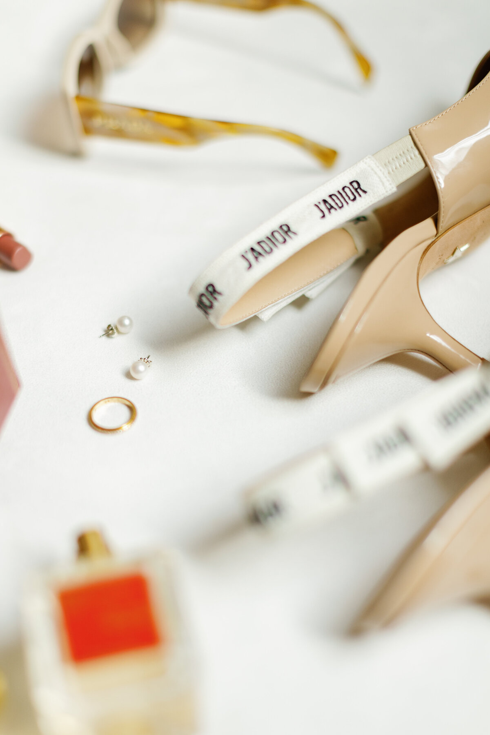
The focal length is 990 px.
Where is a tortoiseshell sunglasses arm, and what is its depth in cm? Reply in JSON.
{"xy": [176, 127], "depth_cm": 50.7}
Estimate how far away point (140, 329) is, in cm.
45.9
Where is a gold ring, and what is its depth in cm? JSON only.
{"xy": [112, 401], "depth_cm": 43.3}
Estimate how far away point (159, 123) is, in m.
0.506
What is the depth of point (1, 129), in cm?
54.5
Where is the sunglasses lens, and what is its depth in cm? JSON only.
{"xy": [90, 73], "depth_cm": 54.7}
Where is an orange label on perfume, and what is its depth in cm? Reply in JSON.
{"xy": [108, 617], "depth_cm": 33.0}
